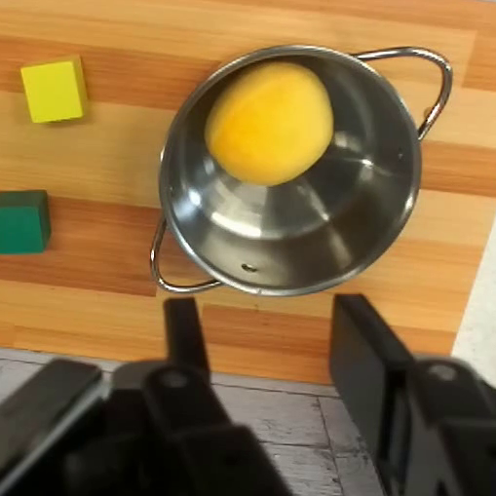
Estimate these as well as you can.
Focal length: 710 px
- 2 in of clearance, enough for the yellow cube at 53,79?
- yep
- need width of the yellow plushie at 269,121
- 2.5 in
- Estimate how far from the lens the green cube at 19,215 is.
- 16.1 in
